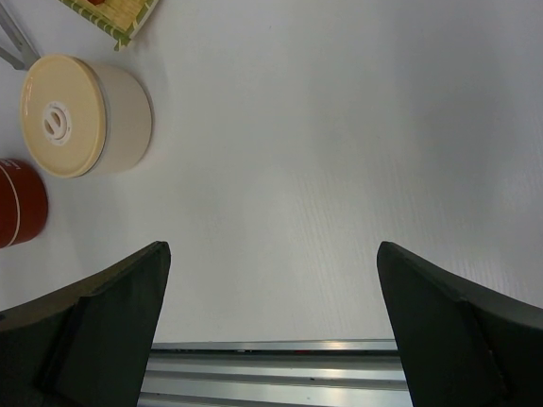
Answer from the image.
Question: What distance separates pixel (x=345, y=294) from the camera?
Answer: Pixel (x=345, y=294) sits about 12.9 inches away.

Question: From the camera, how far is pixel (x=263, y=357)?
Answer: 15.0 inches.

Question: Say the depth of pixel (x=367, y=103).
Answer: Close to 11.6 inches.

Question: how far is pixel (x=362, y=205) from pixel (x=345, y=294) in real life
Answer: roughly 3.2 inches

Question: Depth to pixel (x=194, y=299), please.
Answer: Depth: 15.8 inches.

Question: Find the distance between pixel (x=298, y=144) and pixel (x=367, y=103).
Answer: That's roughly 2.6 inches.

Question: how far away is pixel (x=242, y=150) from the camera in this shot
Answer: I'd say 13.7 inches.

